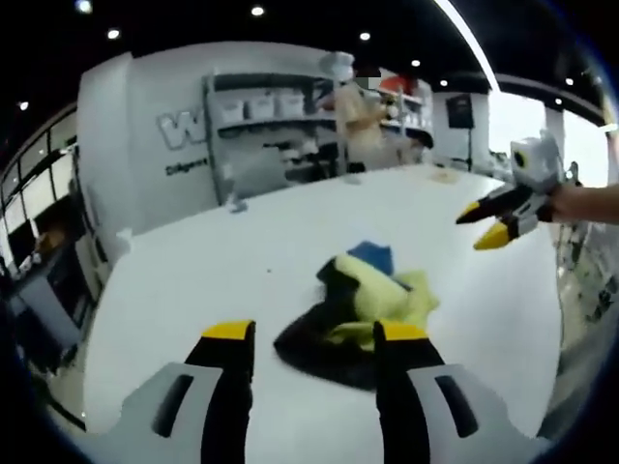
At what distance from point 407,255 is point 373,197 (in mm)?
444

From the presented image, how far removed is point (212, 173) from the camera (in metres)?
2.257

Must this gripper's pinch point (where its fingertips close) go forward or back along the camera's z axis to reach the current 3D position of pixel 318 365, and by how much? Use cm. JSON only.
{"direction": "forward", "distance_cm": 9.4}

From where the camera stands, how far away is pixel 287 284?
0.389 metres

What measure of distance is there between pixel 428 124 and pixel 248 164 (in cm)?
419.9

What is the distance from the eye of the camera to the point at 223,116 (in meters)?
1.647

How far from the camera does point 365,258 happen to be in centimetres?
43.8

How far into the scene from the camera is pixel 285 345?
0.239m

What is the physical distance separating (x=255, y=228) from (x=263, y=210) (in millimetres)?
174

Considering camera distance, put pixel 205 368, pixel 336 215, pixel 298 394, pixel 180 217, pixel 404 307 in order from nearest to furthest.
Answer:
pixel 205 368 → pixel 298 394 → pixel 404 307 → pixel 336 215 → pixel 180 217

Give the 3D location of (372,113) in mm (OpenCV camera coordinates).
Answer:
(465, -935, 1388)

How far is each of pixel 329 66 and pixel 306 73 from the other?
24.85 inches

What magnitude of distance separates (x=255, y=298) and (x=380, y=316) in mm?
230

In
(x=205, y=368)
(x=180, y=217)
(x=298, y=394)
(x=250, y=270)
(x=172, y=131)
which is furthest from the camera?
(x=180, y=217)

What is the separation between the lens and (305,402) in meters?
0.182

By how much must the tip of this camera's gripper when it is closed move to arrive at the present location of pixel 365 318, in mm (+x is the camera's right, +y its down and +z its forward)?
(65, 56, 107)

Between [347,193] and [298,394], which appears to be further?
[347,193]

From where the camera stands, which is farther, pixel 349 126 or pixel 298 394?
pixel 349 126

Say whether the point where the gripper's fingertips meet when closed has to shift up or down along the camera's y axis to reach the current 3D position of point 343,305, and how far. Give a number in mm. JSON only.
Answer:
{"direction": "down", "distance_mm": 45}

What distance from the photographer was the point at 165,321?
28.9 cm

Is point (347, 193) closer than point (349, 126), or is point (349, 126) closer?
point (347, 193)

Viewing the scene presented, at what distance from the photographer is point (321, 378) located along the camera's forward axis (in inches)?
8.39

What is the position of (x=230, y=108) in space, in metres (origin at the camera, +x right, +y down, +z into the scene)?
(-0.829, -1.223, 1.656)

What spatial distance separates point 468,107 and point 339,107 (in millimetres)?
1224

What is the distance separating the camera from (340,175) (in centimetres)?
248.0

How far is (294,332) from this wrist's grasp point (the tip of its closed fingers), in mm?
151

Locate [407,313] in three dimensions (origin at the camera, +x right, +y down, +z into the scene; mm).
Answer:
(144, 126, 276)
